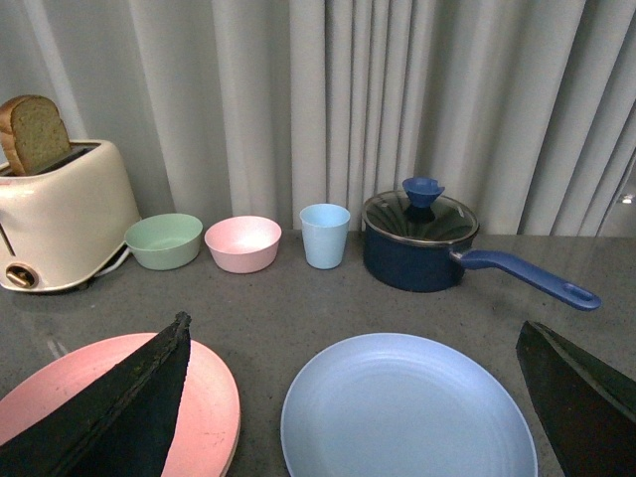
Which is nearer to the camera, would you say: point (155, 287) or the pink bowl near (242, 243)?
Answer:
point (155, 287)
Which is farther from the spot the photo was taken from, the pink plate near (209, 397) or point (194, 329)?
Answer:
point (194, 329)
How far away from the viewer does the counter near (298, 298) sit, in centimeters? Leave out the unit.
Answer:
55.5
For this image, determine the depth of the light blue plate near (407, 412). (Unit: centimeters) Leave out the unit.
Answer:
39.1
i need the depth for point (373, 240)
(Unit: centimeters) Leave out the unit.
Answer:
57.6
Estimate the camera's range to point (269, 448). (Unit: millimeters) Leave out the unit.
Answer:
363
